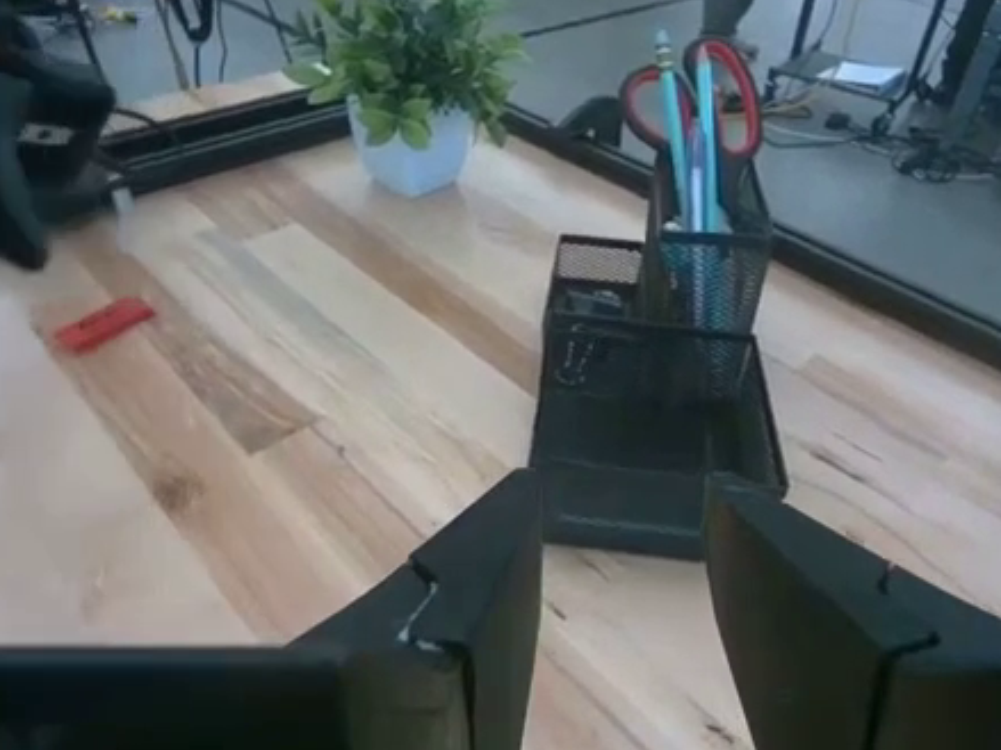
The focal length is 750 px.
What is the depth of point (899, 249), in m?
2.293
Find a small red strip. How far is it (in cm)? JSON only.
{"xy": [101, 324], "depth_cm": 42.0}
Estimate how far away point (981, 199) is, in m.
2.589
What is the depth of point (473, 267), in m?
0.495
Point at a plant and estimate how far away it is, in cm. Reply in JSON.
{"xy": [413, 60], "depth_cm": 48.6}
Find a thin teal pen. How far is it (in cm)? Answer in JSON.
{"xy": [678, 169], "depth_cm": 39.6}
